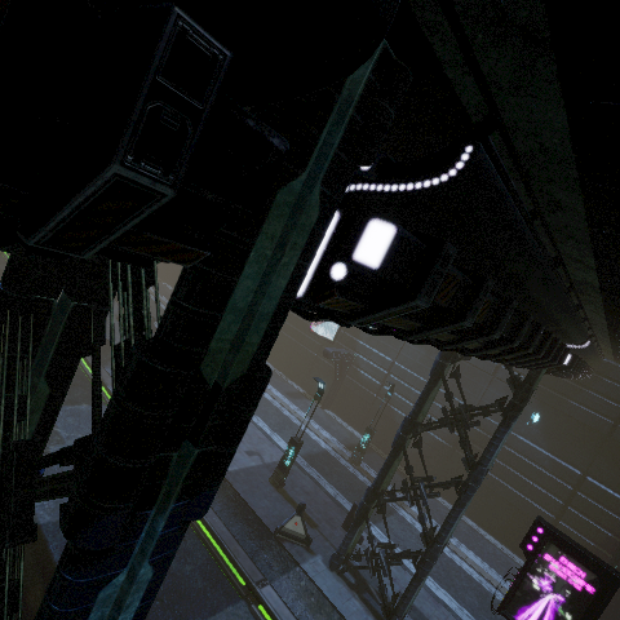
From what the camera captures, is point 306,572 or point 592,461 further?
point 592,461

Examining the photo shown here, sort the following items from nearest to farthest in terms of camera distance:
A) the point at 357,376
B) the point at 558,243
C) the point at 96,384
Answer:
the point at 96,384 < the point at 558,243 < the point at 357,376

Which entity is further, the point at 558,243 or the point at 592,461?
the point at 592,461

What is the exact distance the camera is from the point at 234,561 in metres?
14.9

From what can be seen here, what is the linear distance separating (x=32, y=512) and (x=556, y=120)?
4.94 m

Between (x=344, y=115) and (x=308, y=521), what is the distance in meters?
18.9

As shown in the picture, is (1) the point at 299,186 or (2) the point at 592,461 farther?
(2) the point at 592,461

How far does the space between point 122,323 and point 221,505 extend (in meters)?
17.2

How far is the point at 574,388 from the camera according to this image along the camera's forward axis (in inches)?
957

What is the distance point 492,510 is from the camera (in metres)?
25.8

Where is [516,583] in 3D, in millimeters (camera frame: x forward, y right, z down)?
(13734, 6294, 8414)

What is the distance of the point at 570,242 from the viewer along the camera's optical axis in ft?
17.8

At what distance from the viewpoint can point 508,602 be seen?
13.8 m

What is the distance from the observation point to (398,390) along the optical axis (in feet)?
97.8

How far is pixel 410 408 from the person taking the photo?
29.2m

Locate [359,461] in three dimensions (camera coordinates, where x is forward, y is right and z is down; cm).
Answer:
(2575, 289, 912)

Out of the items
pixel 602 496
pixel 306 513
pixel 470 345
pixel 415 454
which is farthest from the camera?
pixel 415 454

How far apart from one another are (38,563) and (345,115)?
1530 cm

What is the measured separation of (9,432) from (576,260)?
7.26 m

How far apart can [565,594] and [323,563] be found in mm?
7810

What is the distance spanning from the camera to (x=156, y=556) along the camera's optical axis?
3.14m

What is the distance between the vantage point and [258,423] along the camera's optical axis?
24937 millimetres

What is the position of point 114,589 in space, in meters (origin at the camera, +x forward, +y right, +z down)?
(2.94, -1.41, 2.00)
